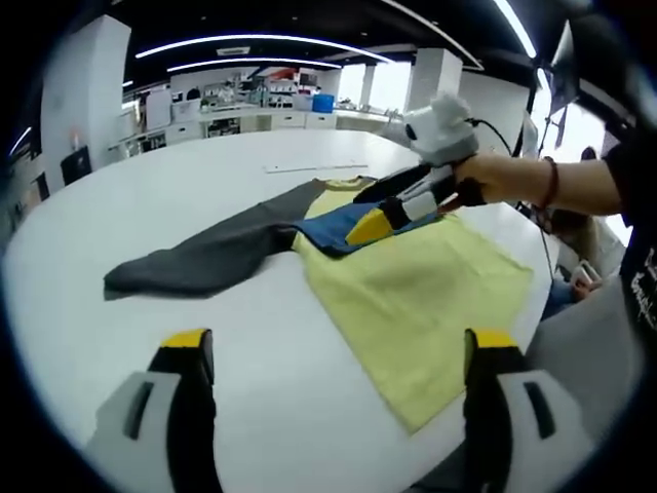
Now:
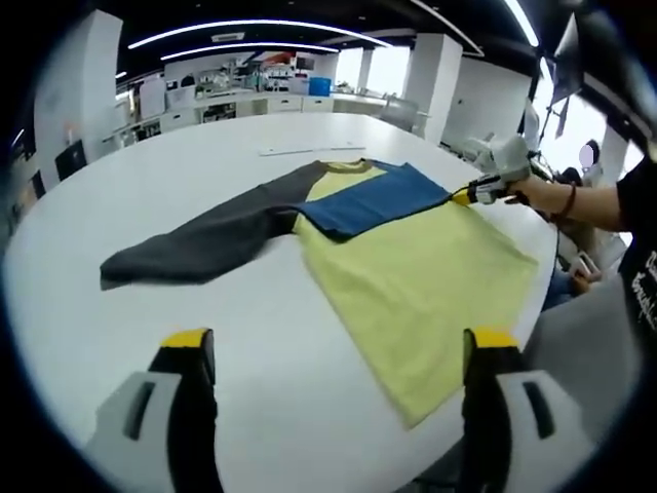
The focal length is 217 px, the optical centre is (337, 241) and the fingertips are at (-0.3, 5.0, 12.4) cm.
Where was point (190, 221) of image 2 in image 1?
[193, 237]
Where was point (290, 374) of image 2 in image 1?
[289, 384]
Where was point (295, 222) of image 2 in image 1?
[294, 240]
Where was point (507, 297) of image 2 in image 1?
[504, 306]
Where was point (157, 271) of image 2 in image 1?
[160, 284]
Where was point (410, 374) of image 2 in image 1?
[409, 383]
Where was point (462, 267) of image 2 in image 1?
[458, 280]
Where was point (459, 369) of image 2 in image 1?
[460, 372]
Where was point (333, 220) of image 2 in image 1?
[329, 237]
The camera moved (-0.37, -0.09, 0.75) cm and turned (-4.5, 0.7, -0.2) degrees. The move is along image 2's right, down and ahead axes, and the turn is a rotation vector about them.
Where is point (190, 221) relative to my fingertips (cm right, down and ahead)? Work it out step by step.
In image 1: (193, 237)
Lens distortion: too large to triangulate
Depth by eye ≈ 26.1 cm
Right of the camera ≈ -21.2 cm
Down from the camera ≈ -2.8 cm
Offset = (right, down, depth) - fingertips = (-21.2, -2.8, 26.1) - (-0.3, 5.0, 12.4) = (-20.9, -7.8, 13.7) cm
Would the fingertips close on that exact spot? no
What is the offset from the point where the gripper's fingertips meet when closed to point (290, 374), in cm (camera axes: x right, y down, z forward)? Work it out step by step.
In image 1: (289, 384)
Lens distortion: too large to triangulate
Depth by eye ≈ 14.5 cm
Right of the camera ≈ -3.7 cm
Down from the camera ≈ 10.5 cm
Offset = (right, down, depth) - fingertips = (-3.7, 10.5, 14.5) - (-0.3, 5.0, 12.4) = (-3.4, 5.5, 2.1) cm
Would the fingertips close on that exact spot? no
